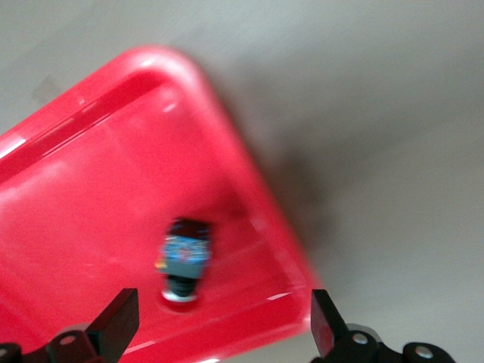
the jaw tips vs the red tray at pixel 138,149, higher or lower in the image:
Lower.
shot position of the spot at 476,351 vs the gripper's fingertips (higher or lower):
Lower.
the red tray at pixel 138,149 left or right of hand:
Left.
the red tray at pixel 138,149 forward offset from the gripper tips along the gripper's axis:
7.2cm.
